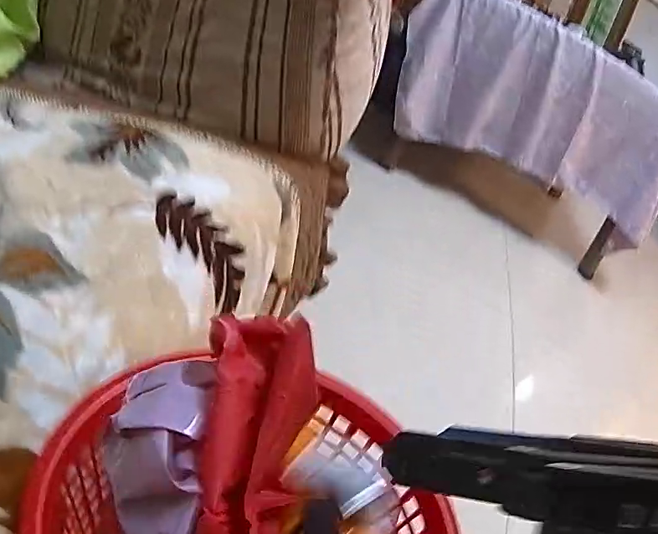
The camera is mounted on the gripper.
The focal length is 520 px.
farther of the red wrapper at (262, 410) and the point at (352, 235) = point at (352, 235)
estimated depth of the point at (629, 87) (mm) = 1461
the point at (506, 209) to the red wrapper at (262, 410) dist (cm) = 208.4
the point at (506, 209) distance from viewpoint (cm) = 202.2
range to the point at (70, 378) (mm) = 244
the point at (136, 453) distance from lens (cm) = 8.3
